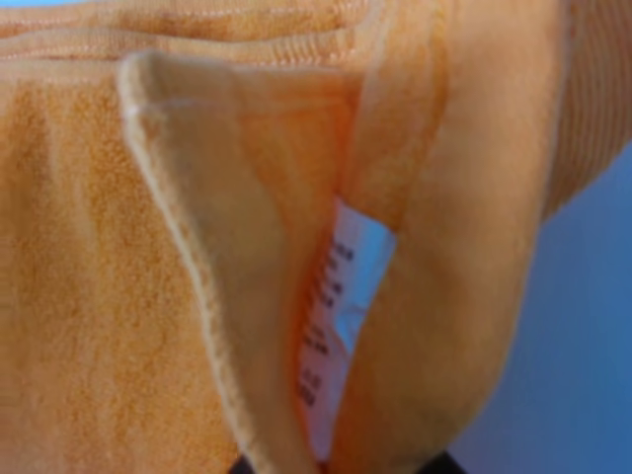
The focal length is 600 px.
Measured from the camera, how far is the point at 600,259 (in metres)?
0.115

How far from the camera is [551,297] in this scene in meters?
0.119

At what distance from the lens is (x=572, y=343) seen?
0.118 m

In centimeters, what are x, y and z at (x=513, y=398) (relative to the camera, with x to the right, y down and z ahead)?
(4.0, 3.3, 12.4)

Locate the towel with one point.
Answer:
[119, 297]

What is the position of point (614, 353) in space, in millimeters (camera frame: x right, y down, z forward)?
(56, 22, 115)

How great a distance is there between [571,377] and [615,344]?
1.1cm

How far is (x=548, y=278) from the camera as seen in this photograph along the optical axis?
0.119 meters

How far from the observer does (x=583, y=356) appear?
0.118 metres

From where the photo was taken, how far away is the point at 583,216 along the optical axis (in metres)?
0.115

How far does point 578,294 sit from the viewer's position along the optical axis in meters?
0.117

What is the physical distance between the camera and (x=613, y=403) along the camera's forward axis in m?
0.116
